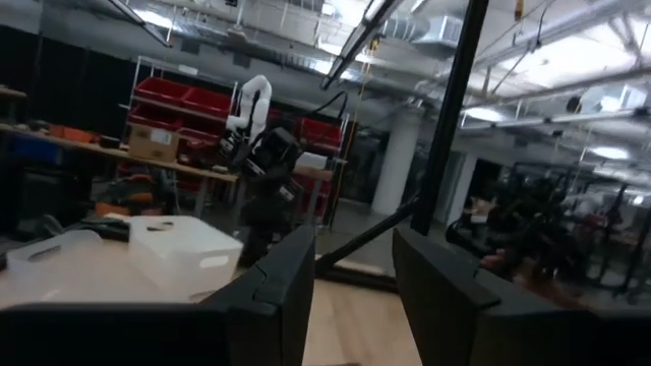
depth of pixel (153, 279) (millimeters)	542
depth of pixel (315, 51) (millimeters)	4654
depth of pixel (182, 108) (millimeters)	3485
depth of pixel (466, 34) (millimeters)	709
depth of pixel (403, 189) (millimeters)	4882
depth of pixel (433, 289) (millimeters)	75
